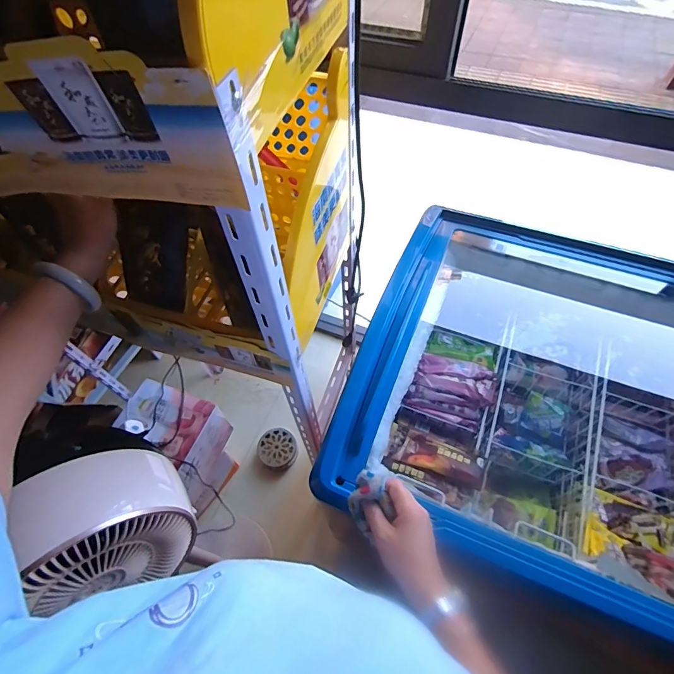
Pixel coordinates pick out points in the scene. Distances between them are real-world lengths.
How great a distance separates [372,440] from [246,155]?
1.644 ft

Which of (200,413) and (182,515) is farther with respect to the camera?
(200,413)

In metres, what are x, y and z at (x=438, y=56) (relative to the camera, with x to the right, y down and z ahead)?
(0.190, -0.526, 0.729)

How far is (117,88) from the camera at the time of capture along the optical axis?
0.258 metres

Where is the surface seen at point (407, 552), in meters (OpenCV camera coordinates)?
(0.079, 0.242, 0.437)

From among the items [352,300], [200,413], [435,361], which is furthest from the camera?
[200,413]

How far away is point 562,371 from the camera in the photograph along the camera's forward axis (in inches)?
35.67

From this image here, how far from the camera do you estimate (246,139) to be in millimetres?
291

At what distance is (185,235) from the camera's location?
522 millimetres

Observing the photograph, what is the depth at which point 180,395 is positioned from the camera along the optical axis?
1.157 metres

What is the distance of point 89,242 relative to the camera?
17.56 inches

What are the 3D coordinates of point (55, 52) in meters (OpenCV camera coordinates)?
(-0.176, -0.178, 0.242)

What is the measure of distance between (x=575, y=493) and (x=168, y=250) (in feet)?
2.796

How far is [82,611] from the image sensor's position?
0.867 feet

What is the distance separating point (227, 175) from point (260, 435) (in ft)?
4.285

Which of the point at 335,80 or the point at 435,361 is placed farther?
the point at 435,361

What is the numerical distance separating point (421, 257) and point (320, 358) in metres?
0.926

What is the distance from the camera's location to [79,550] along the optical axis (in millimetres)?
386

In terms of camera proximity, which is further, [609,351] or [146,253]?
[609,351]

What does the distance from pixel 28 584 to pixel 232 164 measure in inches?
16.50

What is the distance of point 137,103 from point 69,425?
4.088 ft

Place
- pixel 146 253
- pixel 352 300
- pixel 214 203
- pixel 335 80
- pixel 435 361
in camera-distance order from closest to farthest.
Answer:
1. pixel 214 203
2. pixel 335 80
3. pixel 146 253
4. pixel 352 300
5. pixel 435 361

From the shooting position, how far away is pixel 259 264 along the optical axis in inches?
15.31
